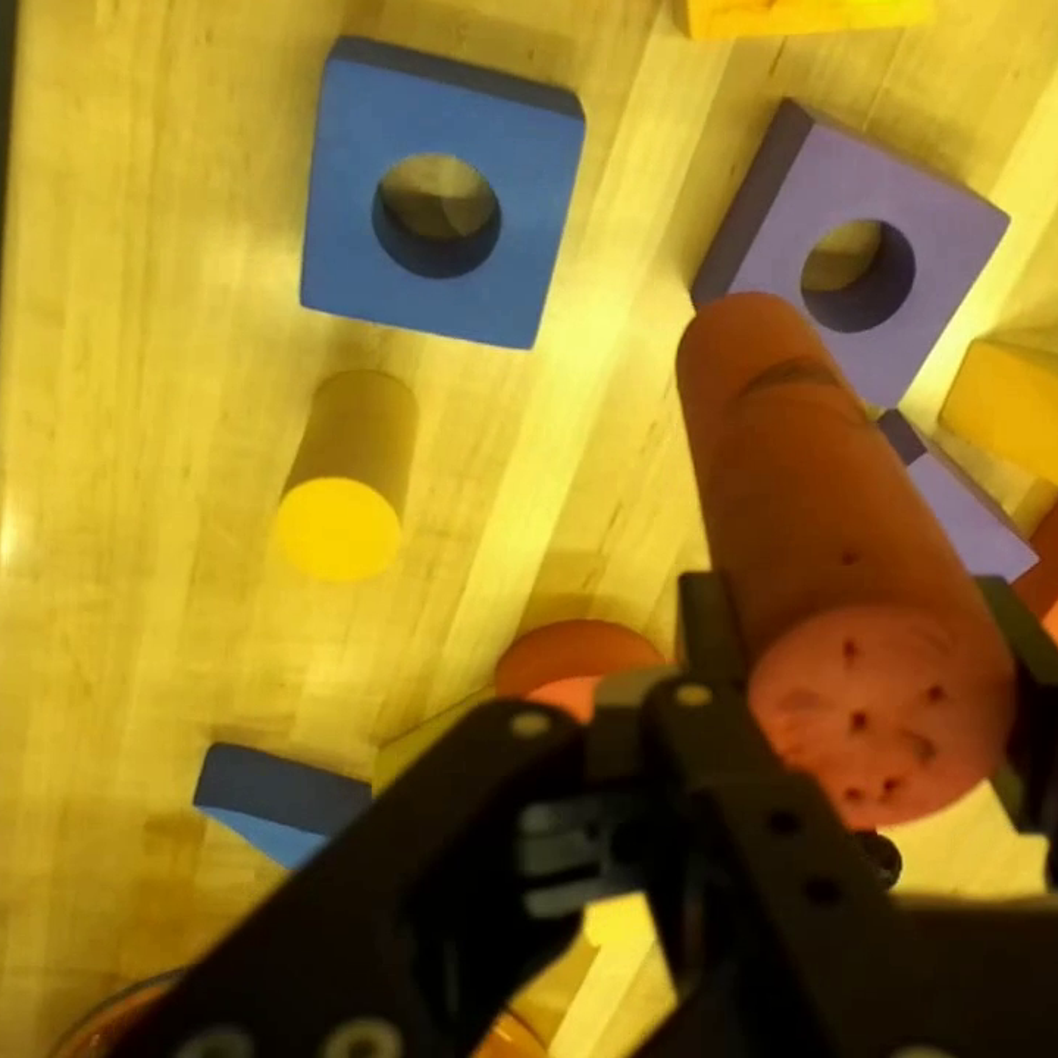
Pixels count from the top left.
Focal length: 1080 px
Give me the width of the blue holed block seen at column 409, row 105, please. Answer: 7.4 cm
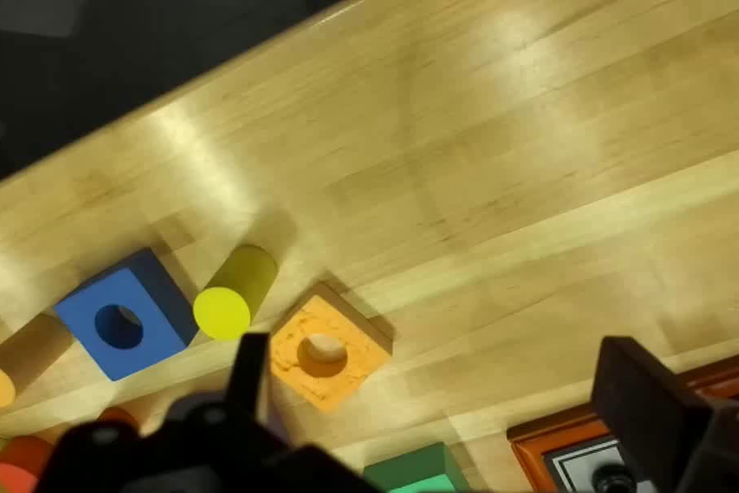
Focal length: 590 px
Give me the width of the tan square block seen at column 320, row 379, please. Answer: 7.5 cm
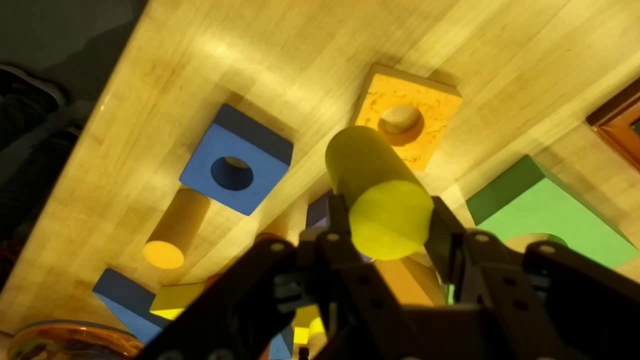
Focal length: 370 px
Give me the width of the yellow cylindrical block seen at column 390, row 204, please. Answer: 3.0 cm
